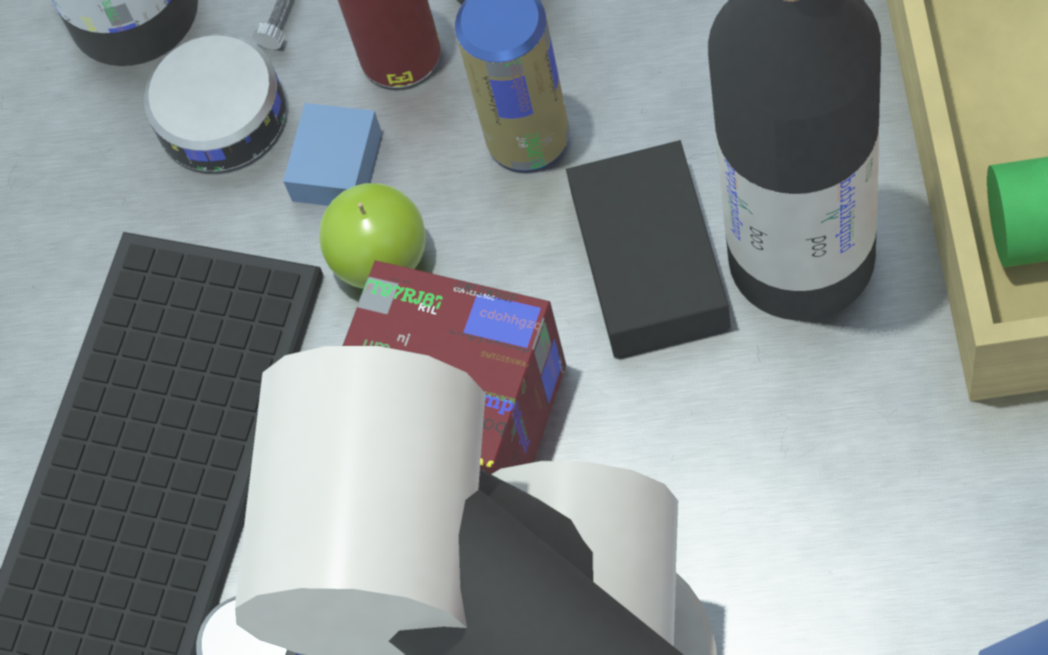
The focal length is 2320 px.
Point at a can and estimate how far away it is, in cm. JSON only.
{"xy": [214, 102], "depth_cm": 144.6}
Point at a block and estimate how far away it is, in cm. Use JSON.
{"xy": [331, 152], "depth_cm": 143.0}
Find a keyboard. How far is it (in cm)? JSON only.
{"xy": [151, 452], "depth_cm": 136.7}
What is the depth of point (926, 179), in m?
1.39
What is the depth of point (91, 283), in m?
1.44
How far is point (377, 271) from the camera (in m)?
1.32
